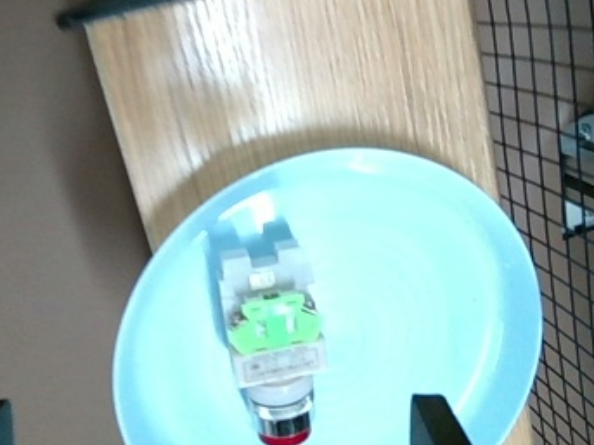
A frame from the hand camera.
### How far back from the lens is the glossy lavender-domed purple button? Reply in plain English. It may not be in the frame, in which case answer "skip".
skip

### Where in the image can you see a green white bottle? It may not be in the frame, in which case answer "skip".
skip

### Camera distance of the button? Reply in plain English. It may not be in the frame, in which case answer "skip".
The distance between the lens and the button is 265mm.

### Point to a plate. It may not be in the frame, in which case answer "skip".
<407, 307>

